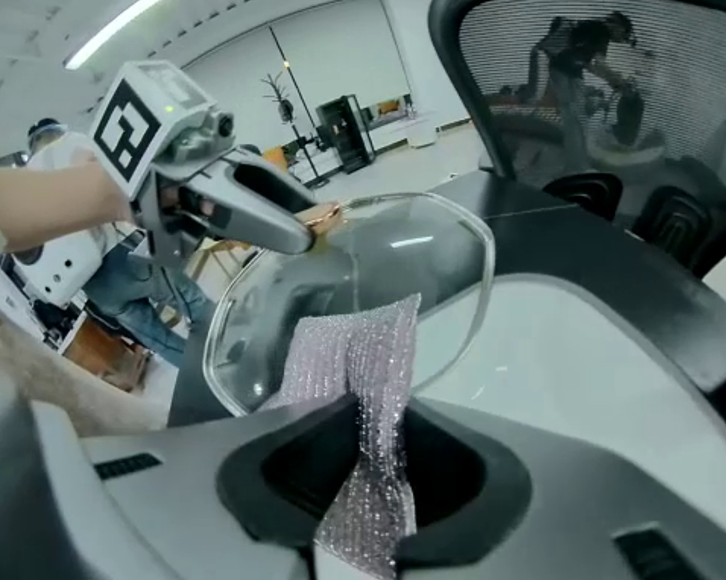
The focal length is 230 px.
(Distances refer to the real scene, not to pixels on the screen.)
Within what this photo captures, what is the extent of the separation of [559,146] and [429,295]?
11.09 inches

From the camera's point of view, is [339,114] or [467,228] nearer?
[467,228]

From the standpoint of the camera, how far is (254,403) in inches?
6.57

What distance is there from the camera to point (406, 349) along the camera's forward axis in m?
0.10

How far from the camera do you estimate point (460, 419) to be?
0.07 metres

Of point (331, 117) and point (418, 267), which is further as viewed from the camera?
point (331, 117)

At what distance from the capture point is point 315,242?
0.598ft

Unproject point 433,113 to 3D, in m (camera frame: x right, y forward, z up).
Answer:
(1.097, 3.036, 2.882)

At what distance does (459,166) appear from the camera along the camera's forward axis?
2.13 meters

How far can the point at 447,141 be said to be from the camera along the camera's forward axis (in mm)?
2822

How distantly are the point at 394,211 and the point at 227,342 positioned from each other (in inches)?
9.83

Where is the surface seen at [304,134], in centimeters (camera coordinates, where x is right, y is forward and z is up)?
(-93.6, 308.3, 237.8)

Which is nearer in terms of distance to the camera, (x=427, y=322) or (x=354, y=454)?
(x=354, y=454)

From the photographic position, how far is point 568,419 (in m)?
0.09

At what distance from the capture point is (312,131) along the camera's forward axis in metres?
3.08

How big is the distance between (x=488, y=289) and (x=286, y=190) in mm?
194

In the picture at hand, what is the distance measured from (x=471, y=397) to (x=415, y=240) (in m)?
0.16
